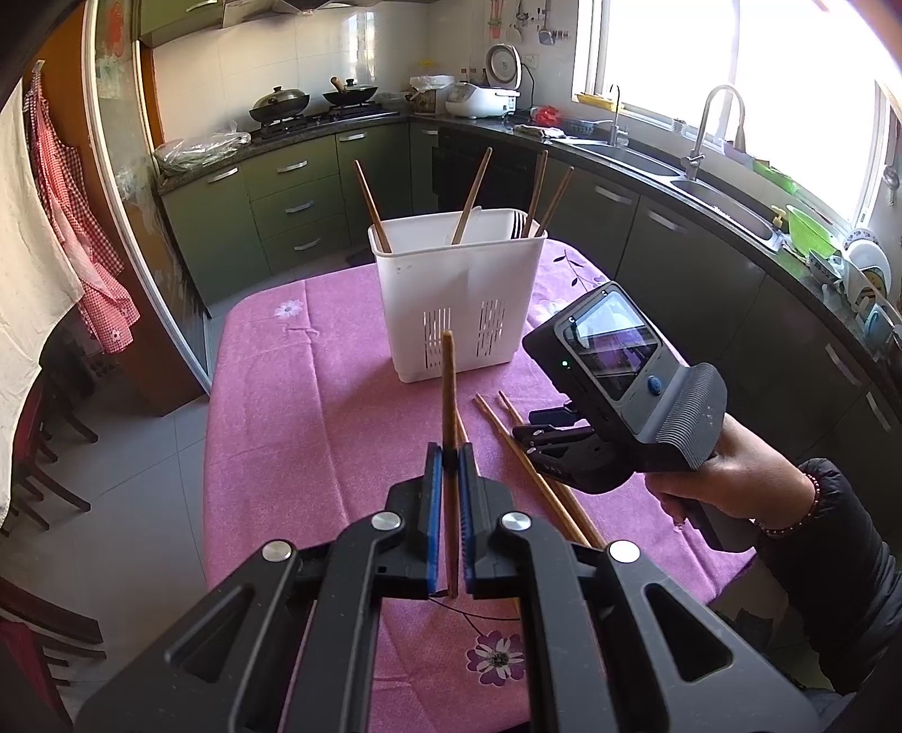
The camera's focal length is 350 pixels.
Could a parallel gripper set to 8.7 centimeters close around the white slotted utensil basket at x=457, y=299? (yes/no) no
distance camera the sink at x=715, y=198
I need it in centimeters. 82.7 centimeters
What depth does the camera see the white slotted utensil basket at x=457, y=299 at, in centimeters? 29.1 centimeters
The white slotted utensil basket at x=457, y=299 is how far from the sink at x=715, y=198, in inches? 47.2 inches
